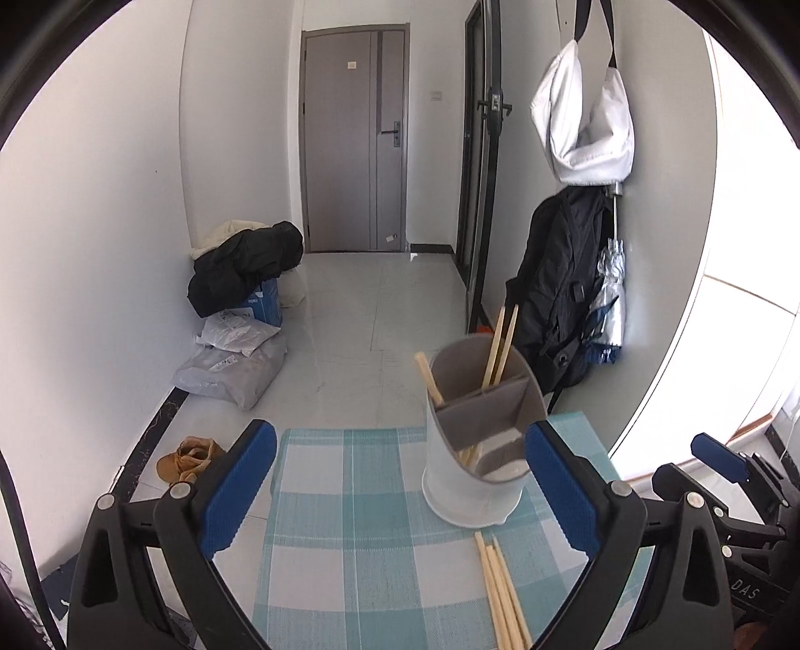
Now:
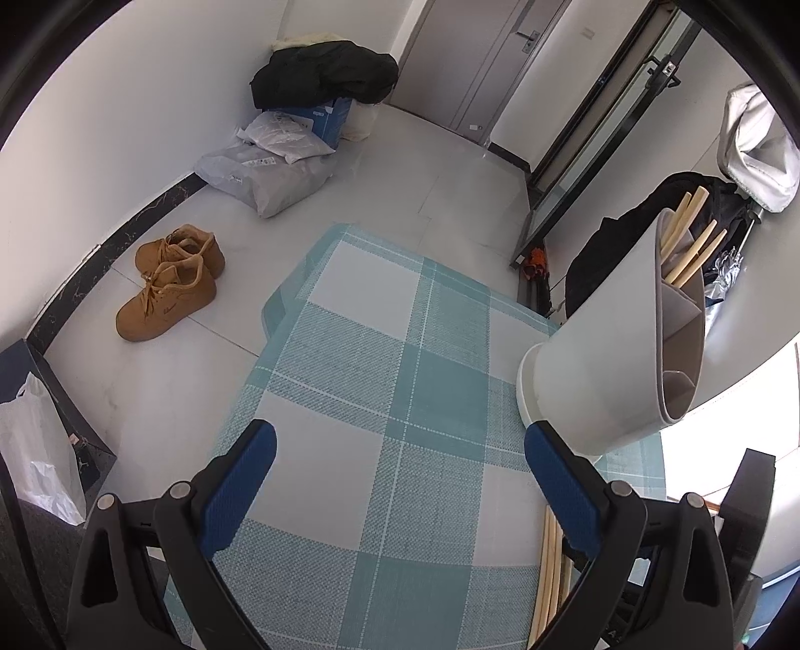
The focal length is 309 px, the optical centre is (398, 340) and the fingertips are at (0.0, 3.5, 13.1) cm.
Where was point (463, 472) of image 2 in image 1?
[399, 556]
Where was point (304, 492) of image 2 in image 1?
[307, 588]
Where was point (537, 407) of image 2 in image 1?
[437, 503]
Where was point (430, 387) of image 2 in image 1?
[365, 514]
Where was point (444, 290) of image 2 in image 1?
[362, 448]
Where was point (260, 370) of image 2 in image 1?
[268, 536]
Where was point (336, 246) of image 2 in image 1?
[287, 449]
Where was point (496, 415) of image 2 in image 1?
[415, 515]
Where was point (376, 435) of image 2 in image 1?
[338, 550]
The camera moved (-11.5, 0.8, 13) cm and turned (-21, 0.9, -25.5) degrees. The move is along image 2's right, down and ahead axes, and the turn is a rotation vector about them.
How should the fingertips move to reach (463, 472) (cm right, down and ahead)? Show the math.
Same point in image 1: (399, 556)
Lens distortion: too large to triangulate
Estimated depth ≈ 18.0 cm
Right of the camera ≈ 4.1 cm
Down from the camera ≈ 8.3 cm
Offset = (right, down, depth) − fingertips = (4.1, 8.3, 18.0) − (0.0, 3.5, 13.1) = (4.1, 4.8, 4.9) cm
Would closing now pinch that exact spot? no
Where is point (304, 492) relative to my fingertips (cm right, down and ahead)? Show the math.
Same point in image 1: (307, 588)
Lens distortion: too large to triangulate
Estimated depth ≈ 14.2 cm
Right of the camera ≈ -4.9 cm
Down from the camera ≈ 7.9 cm
Offset = (right, down, depth) − fingertips = (-4.9, 7.9, 14.2) − (0.0, 3.5, 13.1) = (-4.9, 4.4, 1.1) cm
Would closing now pinch that exact spot? no
